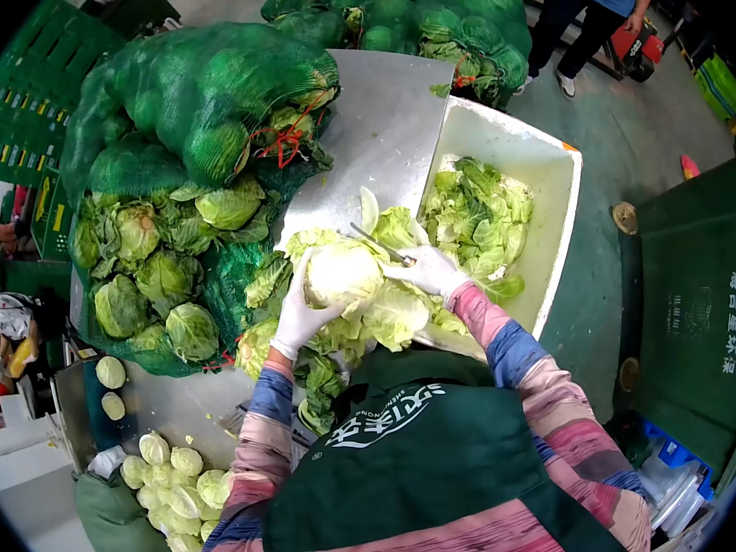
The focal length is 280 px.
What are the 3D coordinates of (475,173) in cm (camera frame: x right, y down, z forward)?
(39.6, -37.8, 94.1)

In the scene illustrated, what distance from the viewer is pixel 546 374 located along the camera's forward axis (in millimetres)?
287

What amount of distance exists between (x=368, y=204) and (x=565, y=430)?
49.3cm

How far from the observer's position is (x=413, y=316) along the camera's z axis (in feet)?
1.793

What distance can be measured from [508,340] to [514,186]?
83.3cm

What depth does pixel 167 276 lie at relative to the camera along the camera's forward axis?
1.712 feet

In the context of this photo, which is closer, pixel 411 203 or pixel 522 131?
pixel 411 203

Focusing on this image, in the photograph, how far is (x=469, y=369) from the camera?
0.460m

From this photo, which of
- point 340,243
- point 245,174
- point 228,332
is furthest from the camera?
point 228,332

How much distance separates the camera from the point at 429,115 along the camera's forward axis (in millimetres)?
568

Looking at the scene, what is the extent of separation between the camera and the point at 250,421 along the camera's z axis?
0.333m

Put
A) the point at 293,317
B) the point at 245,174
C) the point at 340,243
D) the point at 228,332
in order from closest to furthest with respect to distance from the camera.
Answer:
1. the point at 293,317
2. the point at 340,243
3. the point at 245,174
4. the point at 228,332

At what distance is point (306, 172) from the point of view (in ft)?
1.955

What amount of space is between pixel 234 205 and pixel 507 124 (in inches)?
28.88

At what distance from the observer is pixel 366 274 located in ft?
1.490

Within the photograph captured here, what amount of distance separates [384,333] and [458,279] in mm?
203

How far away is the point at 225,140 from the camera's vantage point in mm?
392

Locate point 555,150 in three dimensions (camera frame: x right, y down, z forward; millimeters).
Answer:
(536, -359, 615)

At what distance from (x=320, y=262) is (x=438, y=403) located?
0.283 meters

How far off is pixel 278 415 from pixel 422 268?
0.310m

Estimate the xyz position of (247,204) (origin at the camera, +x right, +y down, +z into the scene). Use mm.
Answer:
(-248, -149, 535)

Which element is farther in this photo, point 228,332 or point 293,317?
point 228,332

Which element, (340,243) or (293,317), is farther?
(340,243)
